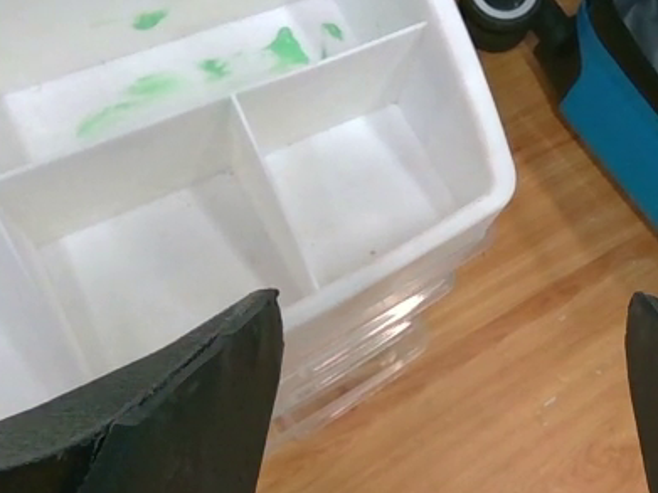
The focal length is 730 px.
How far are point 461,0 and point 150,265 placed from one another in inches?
13.21

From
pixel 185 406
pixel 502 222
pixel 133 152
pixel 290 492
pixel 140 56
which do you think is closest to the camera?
pixel 185 406

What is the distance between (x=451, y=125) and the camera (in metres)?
0.226

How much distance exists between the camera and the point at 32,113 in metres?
0.239

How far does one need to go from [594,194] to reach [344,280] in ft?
1.074

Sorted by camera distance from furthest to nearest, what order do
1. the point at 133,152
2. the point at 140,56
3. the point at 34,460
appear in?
the point at 140,56, the point at 133,152, the point at 34,460

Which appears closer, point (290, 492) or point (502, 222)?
point (290, 492)

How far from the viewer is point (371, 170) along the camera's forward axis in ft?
0.805

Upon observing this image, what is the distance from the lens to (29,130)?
23.7 centimetres

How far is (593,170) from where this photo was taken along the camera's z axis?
0.486 meters

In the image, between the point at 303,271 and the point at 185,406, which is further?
the point at 303,271

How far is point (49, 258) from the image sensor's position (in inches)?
8.73

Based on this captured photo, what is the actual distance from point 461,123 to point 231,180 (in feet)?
0.246

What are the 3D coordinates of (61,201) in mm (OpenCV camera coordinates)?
(-70, -12, 208)

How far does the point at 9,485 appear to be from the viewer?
0.209 feet

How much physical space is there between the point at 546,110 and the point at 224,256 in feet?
1.117

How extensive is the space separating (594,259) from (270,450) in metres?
0.237

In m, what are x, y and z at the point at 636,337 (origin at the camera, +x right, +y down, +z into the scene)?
(0.059, 0.018, 0.132)

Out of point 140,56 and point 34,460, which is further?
point 140,56

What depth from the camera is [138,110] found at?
0.798 feet

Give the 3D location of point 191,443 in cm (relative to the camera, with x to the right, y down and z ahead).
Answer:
(-1.8, 2.6, 10.2)

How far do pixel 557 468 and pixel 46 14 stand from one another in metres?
0.353

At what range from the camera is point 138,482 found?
0.087m
